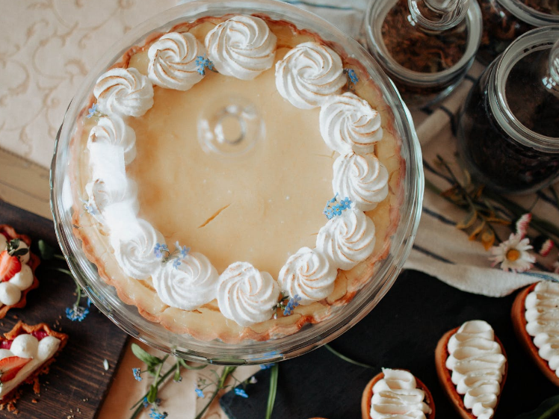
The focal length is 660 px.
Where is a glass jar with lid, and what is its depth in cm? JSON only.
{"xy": [539, 109], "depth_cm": 53.4}
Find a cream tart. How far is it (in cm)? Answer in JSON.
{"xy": [244, 198], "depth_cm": 50.4}
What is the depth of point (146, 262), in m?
0.485
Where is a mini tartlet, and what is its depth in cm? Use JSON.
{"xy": [474, 375], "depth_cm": 56.7}
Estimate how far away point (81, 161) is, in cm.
50.3
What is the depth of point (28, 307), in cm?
59.9
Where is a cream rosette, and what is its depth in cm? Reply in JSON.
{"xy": [241, 47], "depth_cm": 50.2}
